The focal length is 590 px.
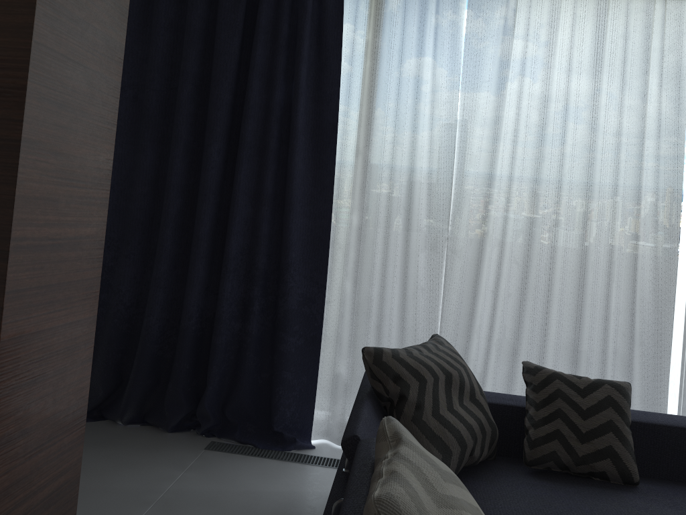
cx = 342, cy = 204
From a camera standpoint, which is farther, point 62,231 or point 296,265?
point 296,265

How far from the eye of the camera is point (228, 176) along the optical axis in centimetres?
315

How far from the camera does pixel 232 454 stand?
9.31 ft

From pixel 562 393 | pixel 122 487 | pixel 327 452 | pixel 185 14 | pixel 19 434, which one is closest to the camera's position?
pixel 19 434

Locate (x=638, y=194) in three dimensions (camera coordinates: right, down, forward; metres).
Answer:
(1.44, -0.05, 2.88)

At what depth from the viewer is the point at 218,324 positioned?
9.91 ft

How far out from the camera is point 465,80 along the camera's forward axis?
9.99 feet

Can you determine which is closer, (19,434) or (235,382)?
(19,434)

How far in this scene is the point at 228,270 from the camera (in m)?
3.03

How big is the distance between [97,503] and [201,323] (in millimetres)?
1011

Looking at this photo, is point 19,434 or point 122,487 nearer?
point 19,434

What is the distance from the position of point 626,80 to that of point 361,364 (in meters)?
1.96

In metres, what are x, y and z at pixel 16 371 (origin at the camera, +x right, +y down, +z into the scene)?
(-0.85, 0.43, 1.54)

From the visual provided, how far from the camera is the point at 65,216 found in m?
1.69

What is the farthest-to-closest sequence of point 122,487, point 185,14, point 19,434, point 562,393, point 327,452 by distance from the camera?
point 185,14 → point 327,452 → point 122,487 → point 562,393 → point 19,434

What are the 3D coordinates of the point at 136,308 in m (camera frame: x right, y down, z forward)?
(-1.10, 0.55, 3.16)

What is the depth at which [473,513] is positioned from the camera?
117cm

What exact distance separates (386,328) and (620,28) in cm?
192

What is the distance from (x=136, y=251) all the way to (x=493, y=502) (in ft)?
7.00

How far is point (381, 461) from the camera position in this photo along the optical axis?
126 centimetres

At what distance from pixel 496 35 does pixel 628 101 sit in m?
0.74

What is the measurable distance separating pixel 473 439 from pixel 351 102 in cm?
177

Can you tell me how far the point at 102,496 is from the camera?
7.61 feet
